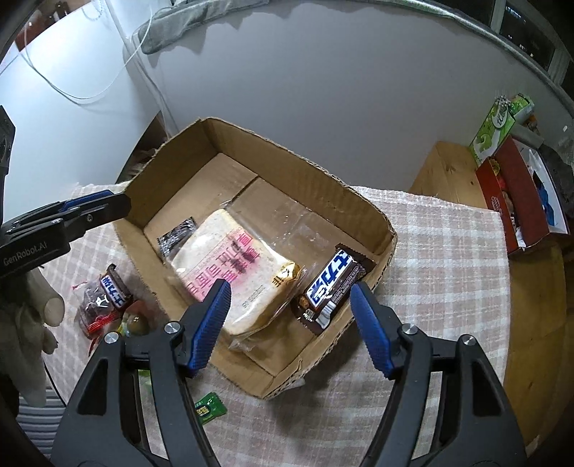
[request] Not the pixel distance, the real one: how far is point column 142, row 207 from point column 347, row 401 (inches)? Reply in plain English.
[reply] Straight-line distance, point column 142, row 207 to point column 347, row 401: 12.3 inches.
[request] Distance of point column 445, row 214 from the lens (inches)? Answer in a sentence.
[reply] The depth at point column 445, row 214 is 8.6 inches.
[request] what is distance of point column 142, row 207 to the camera
I need it in inches. Answer in a sentence.
[reply] Point column 142, row 207 has a depth from the camera of 9.1 inches.
